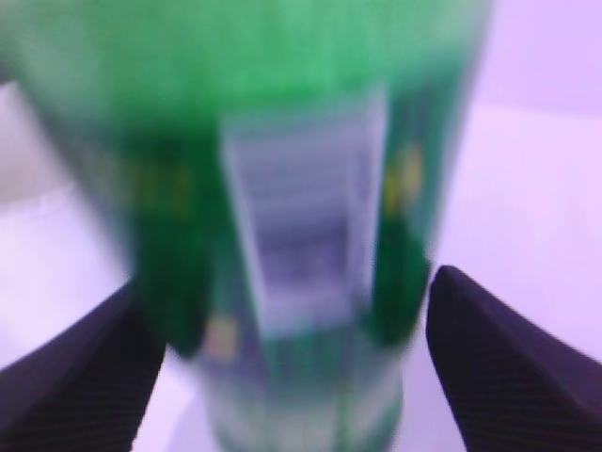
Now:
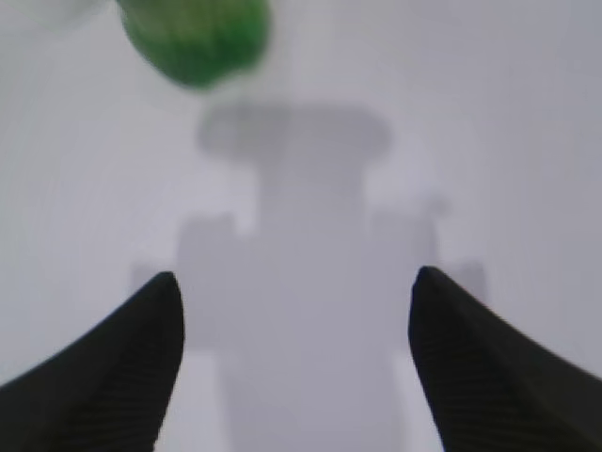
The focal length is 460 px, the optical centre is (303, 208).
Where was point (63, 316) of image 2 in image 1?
out of view
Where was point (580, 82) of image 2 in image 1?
out of view
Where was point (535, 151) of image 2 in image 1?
out of view
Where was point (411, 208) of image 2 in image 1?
out of view
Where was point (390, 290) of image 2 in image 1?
out of view
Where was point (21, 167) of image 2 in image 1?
out of view
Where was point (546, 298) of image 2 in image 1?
out of view
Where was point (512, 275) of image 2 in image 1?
out of view
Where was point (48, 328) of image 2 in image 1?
out of view
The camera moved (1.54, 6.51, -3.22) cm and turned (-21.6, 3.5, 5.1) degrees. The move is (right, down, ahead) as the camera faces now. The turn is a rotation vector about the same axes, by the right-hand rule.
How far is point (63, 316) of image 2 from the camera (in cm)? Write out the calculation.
Match in image 1: out of view, so can't triangulate
Depth ~ 17.7 cm
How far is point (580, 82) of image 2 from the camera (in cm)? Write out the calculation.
Match in image 1: out of view, so can't triangulate
Depth ~ 20.5 cm
